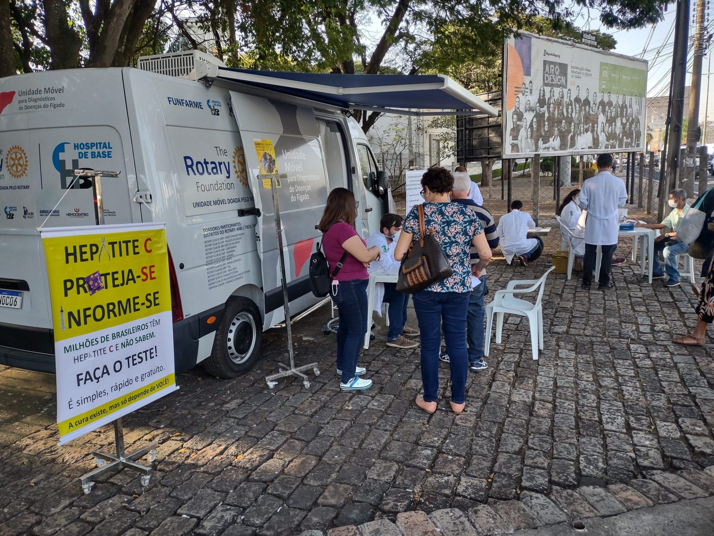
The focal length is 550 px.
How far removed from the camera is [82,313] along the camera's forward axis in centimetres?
291

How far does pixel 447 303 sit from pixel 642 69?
1371 cm

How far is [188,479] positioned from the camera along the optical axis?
326cm

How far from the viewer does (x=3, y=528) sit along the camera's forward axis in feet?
9.34

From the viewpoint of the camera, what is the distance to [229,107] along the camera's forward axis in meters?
4.68

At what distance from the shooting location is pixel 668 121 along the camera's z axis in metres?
12.4

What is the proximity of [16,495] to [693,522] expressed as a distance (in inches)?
145

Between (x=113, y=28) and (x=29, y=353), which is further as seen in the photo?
(x=113, y=28)

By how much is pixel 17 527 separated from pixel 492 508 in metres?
2.48

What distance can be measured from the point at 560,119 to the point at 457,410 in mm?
9091

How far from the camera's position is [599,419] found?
3912 mm

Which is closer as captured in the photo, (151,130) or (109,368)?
(109,368)

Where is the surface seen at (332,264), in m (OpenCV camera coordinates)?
(-0.19, -0.02, 4.30)

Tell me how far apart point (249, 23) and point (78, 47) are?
4003 millimetres

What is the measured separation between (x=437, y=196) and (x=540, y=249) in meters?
6.10

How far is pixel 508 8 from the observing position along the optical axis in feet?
31.6

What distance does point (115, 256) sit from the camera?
3.09 meters

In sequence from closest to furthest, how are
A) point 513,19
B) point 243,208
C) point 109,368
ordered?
point 109,368, point 243,208, point 513,19

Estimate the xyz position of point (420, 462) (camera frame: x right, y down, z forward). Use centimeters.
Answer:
(39, 119, 339)

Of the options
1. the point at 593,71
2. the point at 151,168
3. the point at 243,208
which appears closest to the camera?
the point at 151,168

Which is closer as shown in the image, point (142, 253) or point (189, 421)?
point (142, 253)

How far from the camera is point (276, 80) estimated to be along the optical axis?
174 inches

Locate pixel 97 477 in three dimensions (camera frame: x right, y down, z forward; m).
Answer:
(-1.55, 1.25, 3.29)
